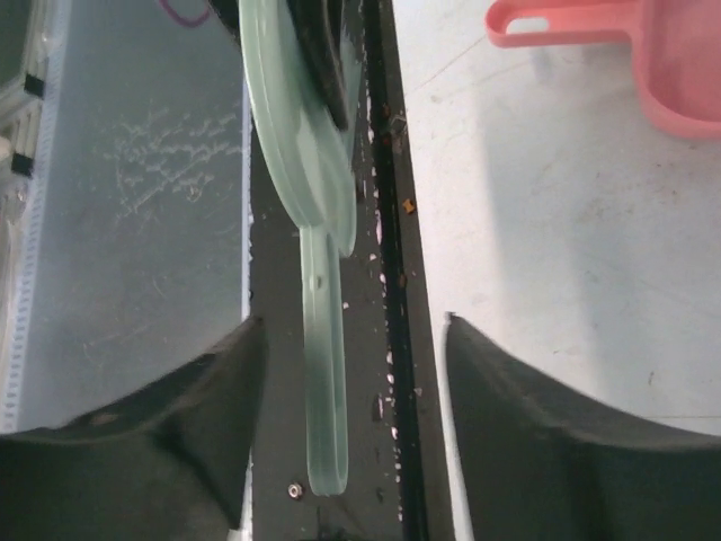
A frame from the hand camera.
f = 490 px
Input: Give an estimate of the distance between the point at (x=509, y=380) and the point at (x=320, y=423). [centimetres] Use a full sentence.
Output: From the point at (x=509, y=380) to the point at (x=320, y=423) it is 6.0 cm.
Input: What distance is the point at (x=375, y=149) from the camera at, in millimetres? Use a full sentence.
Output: The estimated depth of the point at (x=375, y=149) from the camera is 360 mm.
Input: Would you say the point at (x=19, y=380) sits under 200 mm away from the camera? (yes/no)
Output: no
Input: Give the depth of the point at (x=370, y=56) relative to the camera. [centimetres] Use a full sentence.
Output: Relative to the camera, the point at (x=370, y=56) sits at a depth of 38.3 cm.
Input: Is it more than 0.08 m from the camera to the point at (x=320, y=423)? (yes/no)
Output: yes
